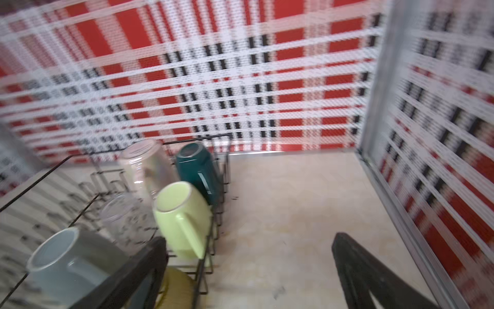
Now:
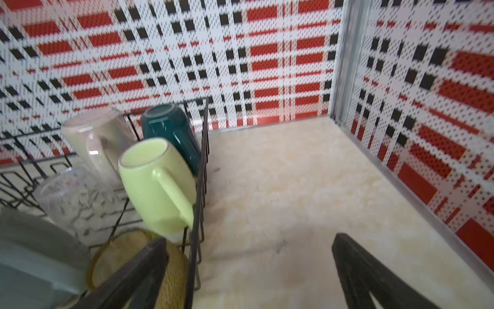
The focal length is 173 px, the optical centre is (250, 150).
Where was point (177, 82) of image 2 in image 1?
[210, 109]
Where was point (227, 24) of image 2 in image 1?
[255, 63]
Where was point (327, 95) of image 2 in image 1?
[355, 129]
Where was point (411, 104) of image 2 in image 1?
[442, 164]
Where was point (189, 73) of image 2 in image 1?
[221, 102]
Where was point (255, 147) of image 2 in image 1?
[273, 179]
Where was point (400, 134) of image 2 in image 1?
[429, 191]
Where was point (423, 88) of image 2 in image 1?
[455, 154]
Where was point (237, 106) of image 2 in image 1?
[262, 132]
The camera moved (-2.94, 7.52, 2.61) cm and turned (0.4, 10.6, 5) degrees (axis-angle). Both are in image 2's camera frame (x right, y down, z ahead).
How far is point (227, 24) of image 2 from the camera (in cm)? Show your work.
In image 1: (255, 63)
Lens distortion: small, but non-square pixels can throw off triangulation
Estimated depth ≈ 39.6 cm
